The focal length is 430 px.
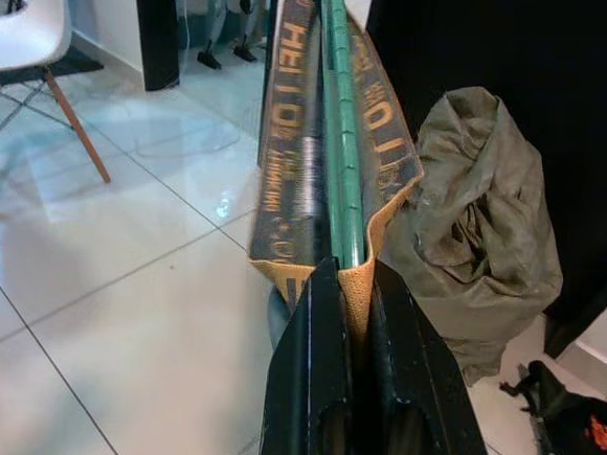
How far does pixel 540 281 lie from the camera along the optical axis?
2.755 feet

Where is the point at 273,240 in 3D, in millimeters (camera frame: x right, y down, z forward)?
(-9, 4, 131)

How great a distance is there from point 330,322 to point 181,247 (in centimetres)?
122.5

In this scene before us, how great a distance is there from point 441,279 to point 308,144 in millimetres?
808

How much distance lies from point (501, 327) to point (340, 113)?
91.3 cm

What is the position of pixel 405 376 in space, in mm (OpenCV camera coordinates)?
(16, 23, 66)

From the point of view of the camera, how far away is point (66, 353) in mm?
965

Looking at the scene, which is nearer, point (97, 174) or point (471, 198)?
point (471, 198)

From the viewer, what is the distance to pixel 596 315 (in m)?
0.976

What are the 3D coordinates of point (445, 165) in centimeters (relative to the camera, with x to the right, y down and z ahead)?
(30.7, -13.3, 90.4)

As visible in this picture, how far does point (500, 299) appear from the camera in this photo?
2.758ft

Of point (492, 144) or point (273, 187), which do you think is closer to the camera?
point (273, 187)

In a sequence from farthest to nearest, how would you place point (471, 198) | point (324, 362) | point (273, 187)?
point (471, 198)
point (273, 187)
point (324, 362)

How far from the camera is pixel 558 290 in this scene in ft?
2.829

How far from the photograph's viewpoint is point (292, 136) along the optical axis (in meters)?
0.149

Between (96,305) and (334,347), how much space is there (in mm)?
1130

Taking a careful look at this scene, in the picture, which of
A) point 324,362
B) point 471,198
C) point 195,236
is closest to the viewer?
point 324,362

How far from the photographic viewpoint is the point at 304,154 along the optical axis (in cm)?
14.4

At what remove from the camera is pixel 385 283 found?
0.083 meters

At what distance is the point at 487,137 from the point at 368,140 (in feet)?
2.908

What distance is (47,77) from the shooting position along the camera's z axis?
120.6 cm

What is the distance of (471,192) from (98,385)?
0.880 meters
